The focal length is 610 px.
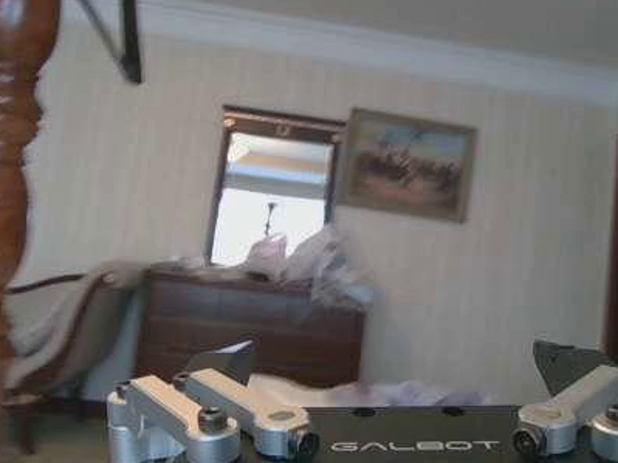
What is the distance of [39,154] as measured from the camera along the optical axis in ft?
12.150

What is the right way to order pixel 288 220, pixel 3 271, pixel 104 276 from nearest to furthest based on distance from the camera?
pixel 3 271
pixel 104 276
pixel 288 220

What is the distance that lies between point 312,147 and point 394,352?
1338 mm

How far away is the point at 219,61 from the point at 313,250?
4.496 ft

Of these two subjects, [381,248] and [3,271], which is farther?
[381,248]

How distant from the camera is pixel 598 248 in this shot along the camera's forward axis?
3752 mm

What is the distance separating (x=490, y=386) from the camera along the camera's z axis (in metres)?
3.669

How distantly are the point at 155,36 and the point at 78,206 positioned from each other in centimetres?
113.0

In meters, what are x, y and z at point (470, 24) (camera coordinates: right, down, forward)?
(0.946, -1.221, 3.475)

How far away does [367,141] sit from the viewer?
12.368 feet

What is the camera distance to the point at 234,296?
10.532ft

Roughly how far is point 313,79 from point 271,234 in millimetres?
1047

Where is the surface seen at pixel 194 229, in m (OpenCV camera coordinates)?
(-0.674, -0.012, 3.708)

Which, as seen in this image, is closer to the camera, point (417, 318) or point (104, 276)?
point (104, 276)

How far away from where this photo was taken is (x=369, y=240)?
373.2 centimetres

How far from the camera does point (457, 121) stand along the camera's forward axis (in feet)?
12.458

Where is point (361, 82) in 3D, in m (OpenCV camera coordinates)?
(0.335, -0.938, 3.801)

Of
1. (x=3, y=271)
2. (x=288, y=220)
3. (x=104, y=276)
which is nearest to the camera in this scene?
(x=3, y=271)

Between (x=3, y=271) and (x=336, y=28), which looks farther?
(x=336, y=28)

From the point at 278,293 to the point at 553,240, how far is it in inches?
71.31

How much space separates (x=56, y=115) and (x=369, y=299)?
215.4 cm

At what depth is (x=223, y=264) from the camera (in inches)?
142.24

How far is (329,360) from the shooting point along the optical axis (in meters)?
3.200
